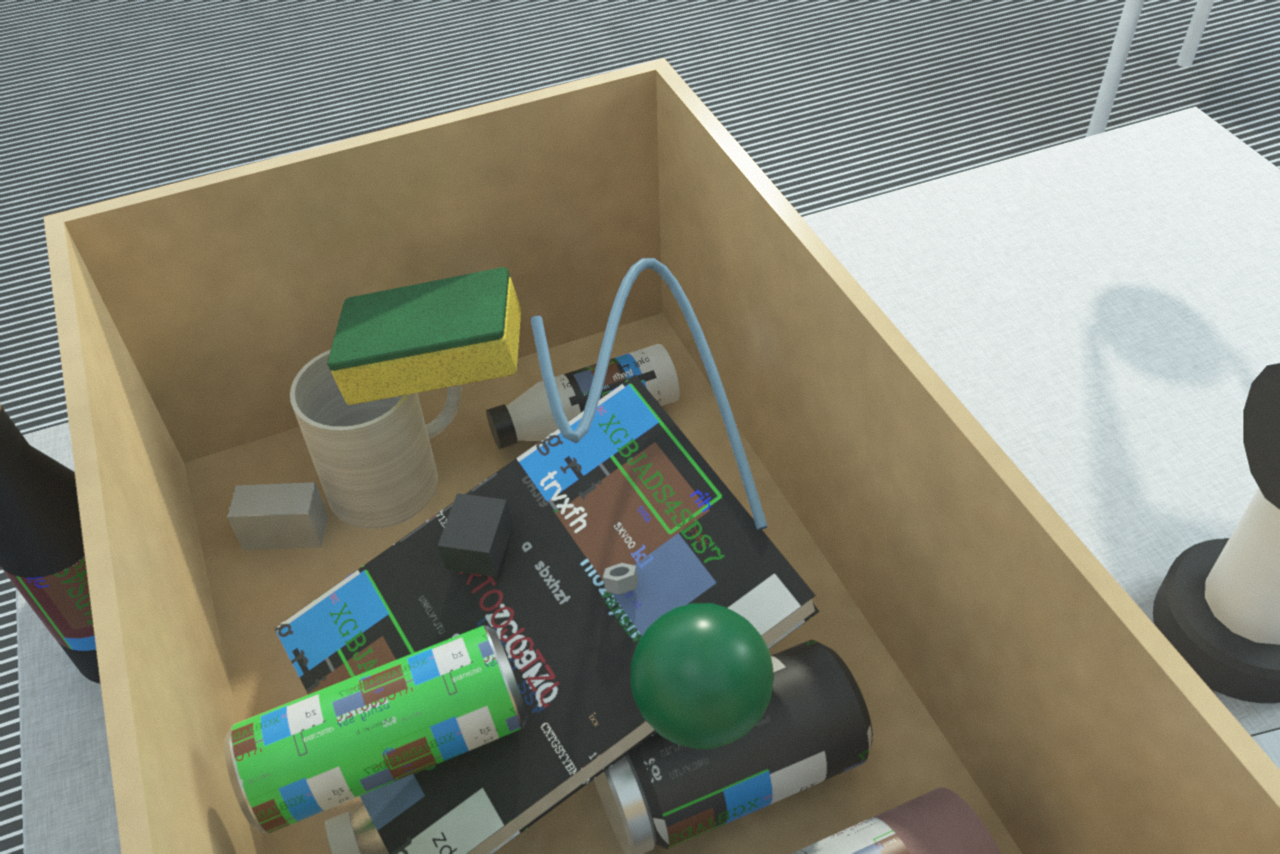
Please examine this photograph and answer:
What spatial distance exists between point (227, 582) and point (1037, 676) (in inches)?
20.07

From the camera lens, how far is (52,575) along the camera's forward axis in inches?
25.00

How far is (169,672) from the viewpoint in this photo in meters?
0.550

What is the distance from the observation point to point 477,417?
858 mm

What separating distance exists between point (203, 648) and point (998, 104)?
1.941 m

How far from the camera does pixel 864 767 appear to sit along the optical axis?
26.06 inches

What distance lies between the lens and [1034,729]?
56.9 cm

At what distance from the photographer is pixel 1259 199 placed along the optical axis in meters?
1.007

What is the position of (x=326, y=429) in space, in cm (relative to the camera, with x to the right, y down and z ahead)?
(-19.5, 0.2, 71.7)

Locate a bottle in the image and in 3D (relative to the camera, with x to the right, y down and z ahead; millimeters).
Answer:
(574, 393), at (-46, -24, 812)

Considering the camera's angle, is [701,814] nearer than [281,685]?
Yes

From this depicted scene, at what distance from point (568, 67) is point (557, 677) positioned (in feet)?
6.395

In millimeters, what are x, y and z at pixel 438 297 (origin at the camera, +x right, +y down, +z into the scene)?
(-127, -82, 728)

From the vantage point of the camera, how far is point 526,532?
629mm

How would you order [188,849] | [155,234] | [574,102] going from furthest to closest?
[574,102] → [155,234] → [188,849]

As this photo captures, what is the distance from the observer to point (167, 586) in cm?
61.7

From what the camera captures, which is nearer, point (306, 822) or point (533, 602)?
point (533, 602)

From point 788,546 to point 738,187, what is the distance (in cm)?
23.8
